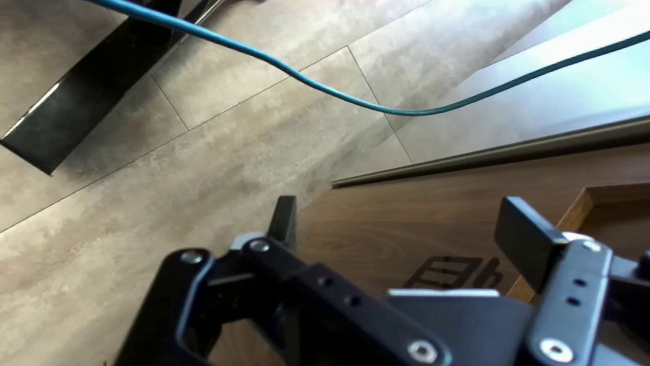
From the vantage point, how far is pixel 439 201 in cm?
42.3

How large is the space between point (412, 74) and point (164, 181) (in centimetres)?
67.6

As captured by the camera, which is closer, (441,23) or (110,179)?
(110,179)

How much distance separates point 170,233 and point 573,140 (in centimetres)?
64.5

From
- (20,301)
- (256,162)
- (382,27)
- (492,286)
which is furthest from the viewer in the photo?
(382,27)

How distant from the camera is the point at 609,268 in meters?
0.111

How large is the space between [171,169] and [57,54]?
10.17 inches

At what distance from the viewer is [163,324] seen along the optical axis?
0.086m

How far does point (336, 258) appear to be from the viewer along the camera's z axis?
431 mm

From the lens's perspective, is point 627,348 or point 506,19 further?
point 506,19

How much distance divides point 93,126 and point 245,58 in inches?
13.93

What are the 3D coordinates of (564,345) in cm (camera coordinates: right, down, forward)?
(4.6, 3.1, 7.2)

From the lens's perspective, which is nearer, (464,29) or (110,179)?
(110,179)

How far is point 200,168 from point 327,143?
0.958 ft

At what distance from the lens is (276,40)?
817 mm

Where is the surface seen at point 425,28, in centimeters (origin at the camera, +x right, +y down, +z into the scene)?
(27.3, -43.4, 103.6)

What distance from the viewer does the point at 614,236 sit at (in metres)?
0.250

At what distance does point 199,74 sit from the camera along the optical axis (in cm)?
74.4

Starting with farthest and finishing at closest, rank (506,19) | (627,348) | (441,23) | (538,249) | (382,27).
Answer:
(506,19)
(441,23)
(382,27)
(627,348)
(538,249)

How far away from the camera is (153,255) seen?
682 millimetres

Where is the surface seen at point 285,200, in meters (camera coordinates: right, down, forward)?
(-0.018, 0.007, 0.158)

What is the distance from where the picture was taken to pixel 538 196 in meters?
0.322

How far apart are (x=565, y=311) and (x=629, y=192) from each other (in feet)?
0.814
